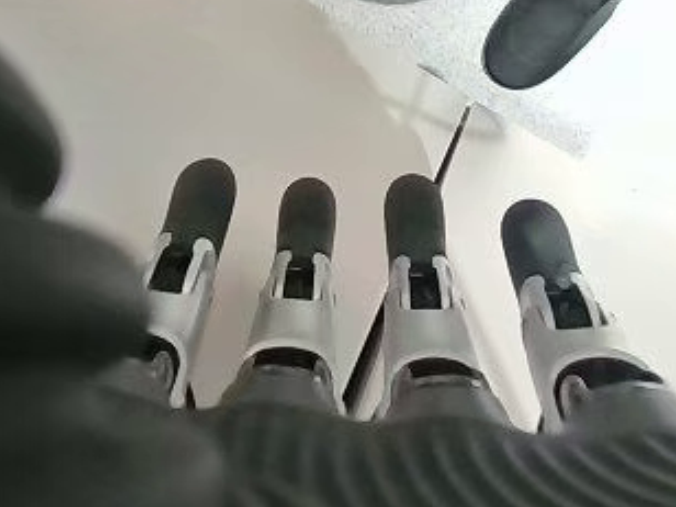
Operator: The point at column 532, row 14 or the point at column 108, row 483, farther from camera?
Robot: point at column 532, row 14
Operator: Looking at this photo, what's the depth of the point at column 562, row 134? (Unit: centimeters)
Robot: 52.9
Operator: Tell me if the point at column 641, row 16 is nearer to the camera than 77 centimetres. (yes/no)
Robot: Yes.
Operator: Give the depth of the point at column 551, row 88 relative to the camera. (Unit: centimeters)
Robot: 52.1
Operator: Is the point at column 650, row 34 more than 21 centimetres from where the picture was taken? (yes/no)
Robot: Yes.
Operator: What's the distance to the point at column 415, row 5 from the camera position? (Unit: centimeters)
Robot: 52.6
